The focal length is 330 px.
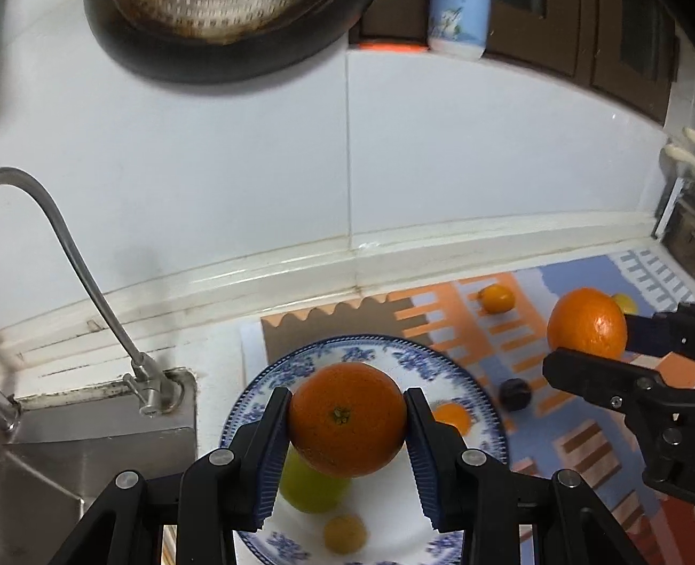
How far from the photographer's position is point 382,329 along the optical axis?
0.32 m

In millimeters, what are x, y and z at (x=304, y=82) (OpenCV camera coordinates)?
(-34, -161, 227)

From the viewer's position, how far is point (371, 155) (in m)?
0.28

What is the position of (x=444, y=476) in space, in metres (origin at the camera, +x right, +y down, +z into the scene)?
(0.024, 0.047, 0.067)

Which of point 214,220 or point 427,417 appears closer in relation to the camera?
point 427,417

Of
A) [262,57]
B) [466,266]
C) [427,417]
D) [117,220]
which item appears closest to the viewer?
[427,417]

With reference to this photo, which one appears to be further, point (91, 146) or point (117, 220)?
point (117, 220)

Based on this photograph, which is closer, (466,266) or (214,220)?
(214,220)

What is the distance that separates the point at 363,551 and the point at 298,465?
76mm

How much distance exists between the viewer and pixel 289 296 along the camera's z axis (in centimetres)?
34.2

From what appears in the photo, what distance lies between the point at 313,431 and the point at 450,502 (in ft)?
0.15

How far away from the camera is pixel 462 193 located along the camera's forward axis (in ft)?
1.11

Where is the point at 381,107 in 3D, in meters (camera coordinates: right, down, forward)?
(0.029, -0.154, 0.257)

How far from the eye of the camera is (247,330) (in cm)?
31.5

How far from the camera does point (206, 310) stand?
0.32m

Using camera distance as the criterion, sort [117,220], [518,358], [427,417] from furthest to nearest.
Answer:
[518,358]
[117,220]
[427,417]

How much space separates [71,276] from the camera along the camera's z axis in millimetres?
255

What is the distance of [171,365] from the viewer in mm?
288

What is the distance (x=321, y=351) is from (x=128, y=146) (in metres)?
0.25

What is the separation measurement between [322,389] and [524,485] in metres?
0.07

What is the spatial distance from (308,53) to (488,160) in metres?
0.22

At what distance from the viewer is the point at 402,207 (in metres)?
0.33

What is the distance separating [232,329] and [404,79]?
29.1 centimetres
